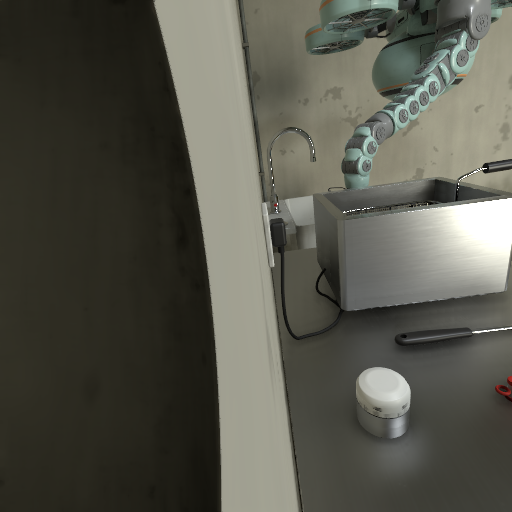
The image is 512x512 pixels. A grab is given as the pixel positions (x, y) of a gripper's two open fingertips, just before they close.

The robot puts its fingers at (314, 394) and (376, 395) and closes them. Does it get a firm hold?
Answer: No

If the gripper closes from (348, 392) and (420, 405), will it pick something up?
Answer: Yes

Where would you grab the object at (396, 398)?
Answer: [[347, 396], [420, 408]]

